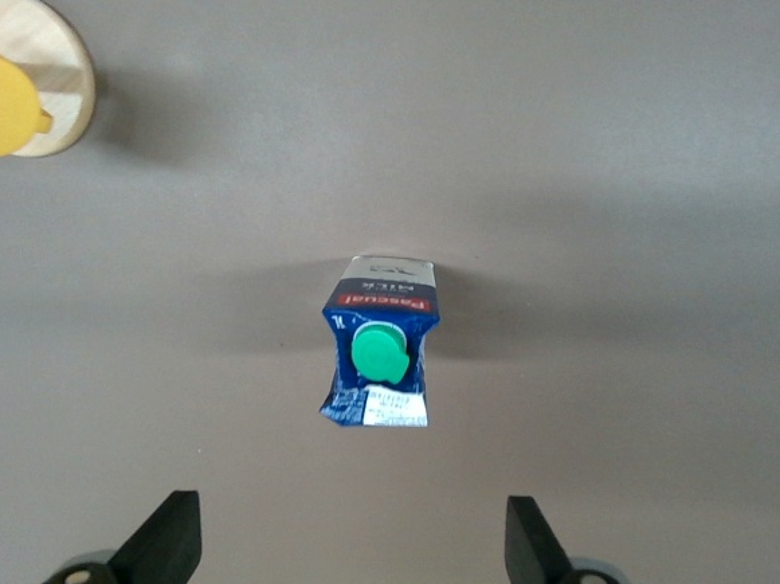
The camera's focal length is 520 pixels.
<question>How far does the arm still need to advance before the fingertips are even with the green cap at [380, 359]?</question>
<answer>5.5 in</answer>
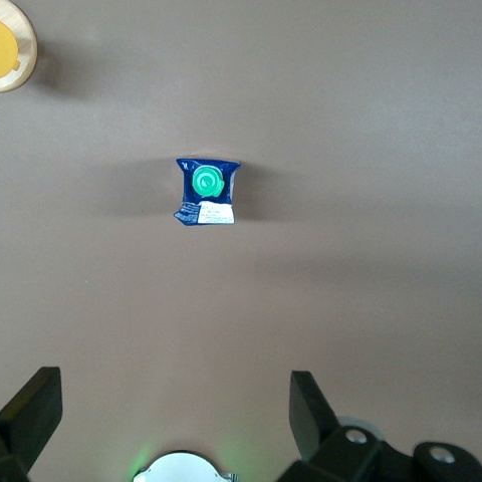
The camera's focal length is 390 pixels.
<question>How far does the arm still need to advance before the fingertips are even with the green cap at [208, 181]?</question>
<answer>10.1 in</answer>
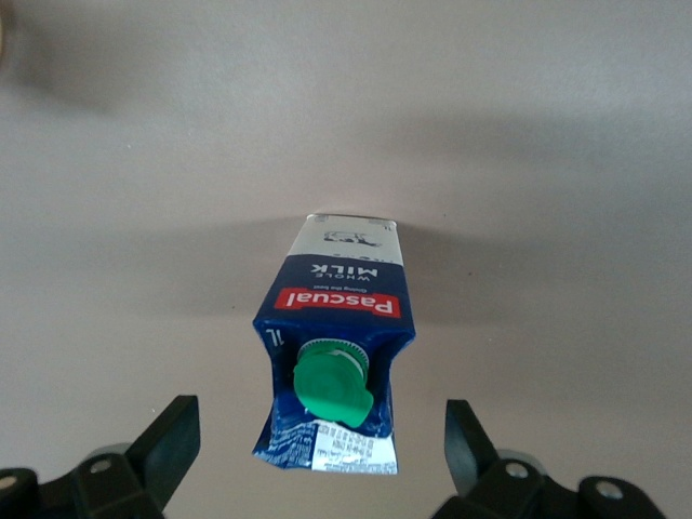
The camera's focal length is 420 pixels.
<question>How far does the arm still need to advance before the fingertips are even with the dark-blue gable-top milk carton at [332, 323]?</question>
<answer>0.7 in</answer>
